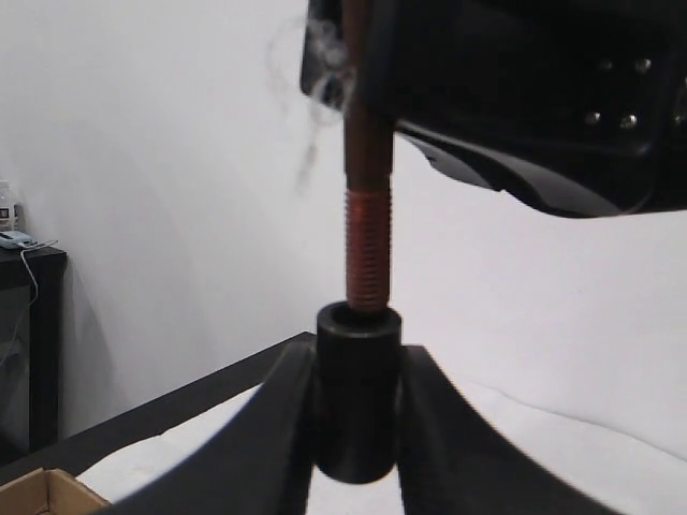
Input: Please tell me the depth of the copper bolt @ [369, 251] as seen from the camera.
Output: Around 10.1 cm
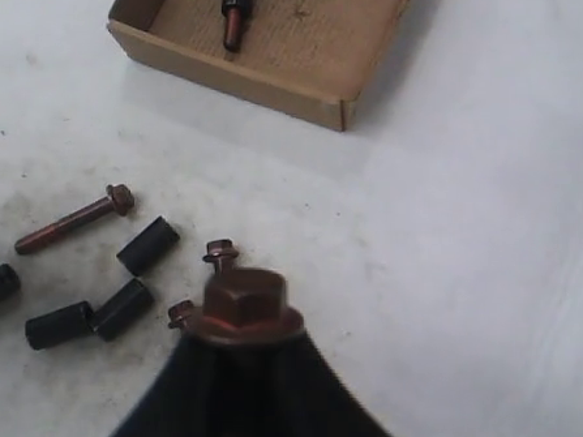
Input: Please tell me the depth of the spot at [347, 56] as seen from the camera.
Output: Around 38.9 cm
